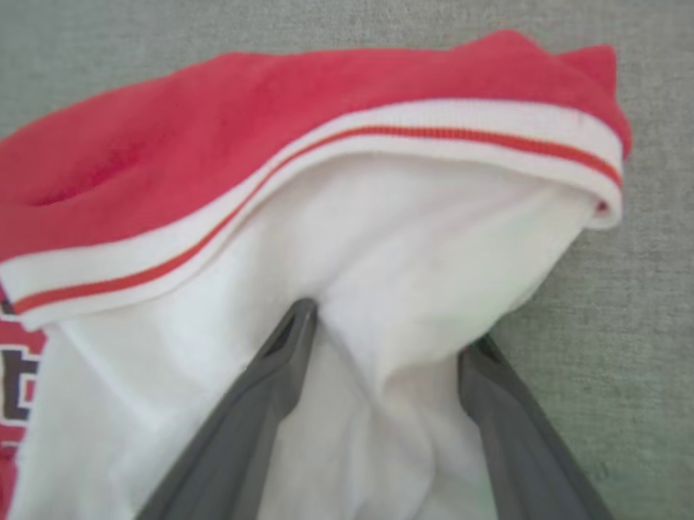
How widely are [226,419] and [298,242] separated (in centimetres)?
4.8

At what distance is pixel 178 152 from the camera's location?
0.10 metres

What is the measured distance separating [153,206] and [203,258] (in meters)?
0.02

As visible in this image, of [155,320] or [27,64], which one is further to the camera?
[27,64]

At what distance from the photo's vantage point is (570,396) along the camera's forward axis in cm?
8.6

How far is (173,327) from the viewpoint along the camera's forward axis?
0.343ft

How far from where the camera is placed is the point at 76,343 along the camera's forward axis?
0.10 metres

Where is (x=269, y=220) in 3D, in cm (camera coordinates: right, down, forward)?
(-2.1, -1.1, 10.1)

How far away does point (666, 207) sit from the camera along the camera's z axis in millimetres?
86

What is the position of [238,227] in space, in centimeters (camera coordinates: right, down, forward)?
(-2.9, -0.9, 10.1)

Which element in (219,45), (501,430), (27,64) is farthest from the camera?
(27,64)

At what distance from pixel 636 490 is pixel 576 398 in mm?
26

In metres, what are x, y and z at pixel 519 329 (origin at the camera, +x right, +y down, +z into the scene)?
(0.046, 0.019, 0.092)

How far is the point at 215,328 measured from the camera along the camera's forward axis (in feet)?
0.33

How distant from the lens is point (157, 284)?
0.340 feet

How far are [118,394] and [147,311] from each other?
0.02 metres

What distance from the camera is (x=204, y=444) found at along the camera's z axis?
66 mm

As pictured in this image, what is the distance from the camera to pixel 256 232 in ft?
0.33

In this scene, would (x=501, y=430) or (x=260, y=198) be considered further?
(x=260, y=198)

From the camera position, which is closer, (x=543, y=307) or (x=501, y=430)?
(x=501, y=430)

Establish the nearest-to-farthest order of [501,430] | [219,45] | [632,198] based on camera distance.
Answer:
[501,430] → [632,198] → [219,45]

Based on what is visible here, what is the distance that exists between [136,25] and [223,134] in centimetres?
9.9
